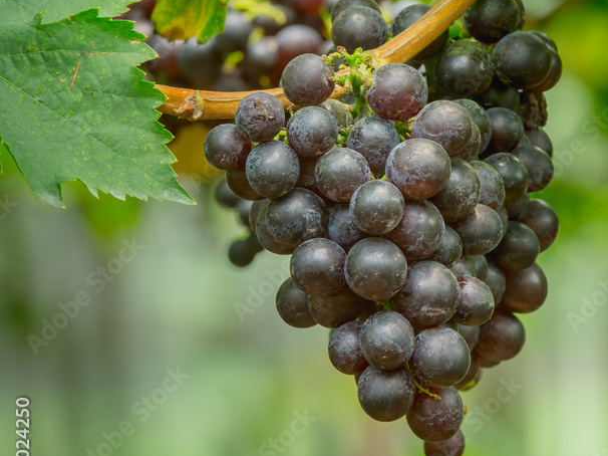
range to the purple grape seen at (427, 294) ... 32.1cm
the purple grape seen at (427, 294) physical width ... 1.9cm
